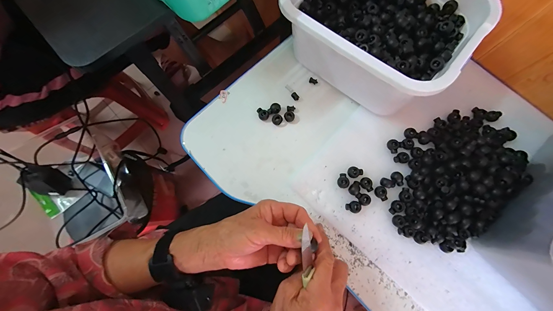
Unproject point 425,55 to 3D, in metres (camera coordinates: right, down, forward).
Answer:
(0.212, -0.141, 0.333)

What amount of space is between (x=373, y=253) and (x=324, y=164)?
148 millimetres

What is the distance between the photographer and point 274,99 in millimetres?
404

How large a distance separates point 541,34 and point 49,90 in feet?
3.19

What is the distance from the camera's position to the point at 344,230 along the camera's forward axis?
35.3cm

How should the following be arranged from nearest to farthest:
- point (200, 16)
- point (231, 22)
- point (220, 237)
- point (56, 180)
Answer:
1. point (220, 237)
2. point (200, 16)
3. point (56, 180)
4. point (231, 22)

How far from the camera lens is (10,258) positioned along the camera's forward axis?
0.25 meters

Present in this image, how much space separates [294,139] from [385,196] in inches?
6.53

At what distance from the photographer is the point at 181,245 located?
28.9 centimetres

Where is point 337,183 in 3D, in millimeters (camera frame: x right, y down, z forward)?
(94, 44, 363)

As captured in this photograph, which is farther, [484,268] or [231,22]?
[231,22]

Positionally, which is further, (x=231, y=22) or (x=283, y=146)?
(x=231, y=22)

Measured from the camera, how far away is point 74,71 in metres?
0.59

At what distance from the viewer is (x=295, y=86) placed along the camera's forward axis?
0.41m

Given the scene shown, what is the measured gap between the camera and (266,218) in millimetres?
284

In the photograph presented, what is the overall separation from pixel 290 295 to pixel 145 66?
843 mm

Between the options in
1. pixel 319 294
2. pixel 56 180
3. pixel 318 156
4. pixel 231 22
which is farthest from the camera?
pixel 231 22

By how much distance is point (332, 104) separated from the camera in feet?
1.35

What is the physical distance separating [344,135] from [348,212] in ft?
0.41

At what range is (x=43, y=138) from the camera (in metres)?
0.58

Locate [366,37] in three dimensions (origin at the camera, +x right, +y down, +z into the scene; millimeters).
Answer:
(123, -162, 322)

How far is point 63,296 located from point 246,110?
329 mm

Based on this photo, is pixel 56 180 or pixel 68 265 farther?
pixel 56 180
